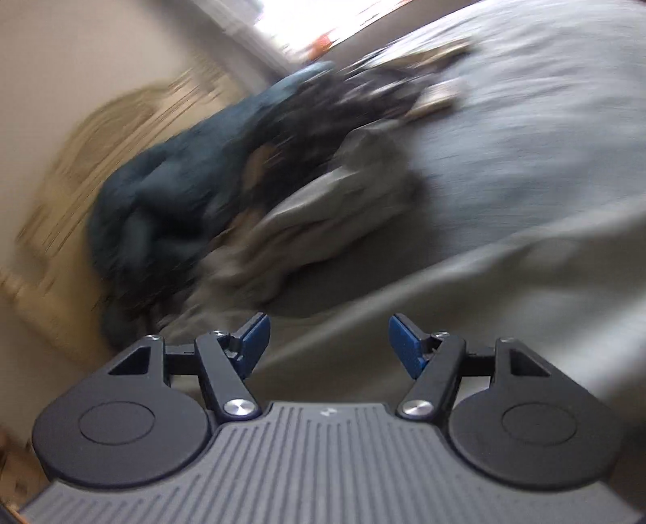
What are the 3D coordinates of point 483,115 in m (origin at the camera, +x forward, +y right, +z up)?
(0.386, 0.245, 0.201)

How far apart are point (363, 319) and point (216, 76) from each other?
82.90 inches

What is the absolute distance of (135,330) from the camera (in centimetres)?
83.3

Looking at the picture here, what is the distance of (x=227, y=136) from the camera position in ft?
3.626

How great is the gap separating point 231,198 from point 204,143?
0.468 meters

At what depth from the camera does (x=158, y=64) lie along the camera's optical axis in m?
1.500

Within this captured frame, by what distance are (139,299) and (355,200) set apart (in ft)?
2.506

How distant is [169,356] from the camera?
0.260ft

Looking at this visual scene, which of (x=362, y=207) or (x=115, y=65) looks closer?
(x=362, y=207)

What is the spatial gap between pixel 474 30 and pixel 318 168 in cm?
72.7

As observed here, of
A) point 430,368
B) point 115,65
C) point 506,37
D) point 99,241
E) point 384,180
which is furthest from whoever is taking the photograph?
point 115,65

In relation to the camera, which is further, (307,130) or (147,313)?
(147,313)

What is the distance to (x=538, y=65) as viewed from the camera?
14.16 inches

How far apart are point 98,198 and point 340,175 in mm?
1234

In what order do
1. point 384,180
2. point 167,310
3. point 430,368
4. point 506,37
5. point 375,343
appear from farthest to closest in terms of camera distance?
point 167,310
point 506,37
point 384,180
point 375,343
point 430,368

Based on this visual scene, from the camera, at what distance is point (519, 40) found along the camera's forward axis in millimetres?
460

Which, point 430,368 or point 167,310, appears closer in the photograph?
point 430,368

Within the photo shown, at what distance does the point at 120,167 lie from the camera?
1116 millimetres

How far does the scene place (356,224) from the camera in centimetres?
37.9

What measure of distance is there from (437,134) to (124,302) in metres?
0.964

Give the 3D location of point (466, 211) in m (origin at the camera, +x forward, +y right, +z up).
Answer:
(0.298, 0.152, 0.036)

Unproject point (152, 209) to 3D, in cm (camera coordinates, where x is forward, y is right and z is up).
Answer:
(94.6, -62.5, 12.7)

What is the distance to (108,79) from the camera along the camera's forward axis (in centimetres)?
124.7
